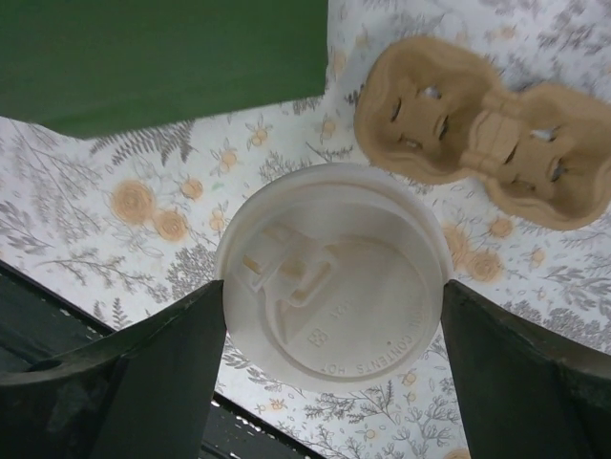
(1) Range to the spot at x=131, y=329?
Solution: 10.0 centimeters
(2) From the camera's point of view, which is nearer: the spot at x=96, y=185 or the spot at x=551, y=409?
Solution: the spot at x=551, y=409
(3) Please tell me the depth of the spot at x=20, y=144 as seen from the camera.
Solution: 39.3 centimeters
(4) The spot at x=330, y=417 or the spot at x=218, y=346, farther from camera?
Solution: the spot at x=330, y=417
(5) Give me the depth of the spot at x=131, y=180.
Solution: 38.9 centimeters
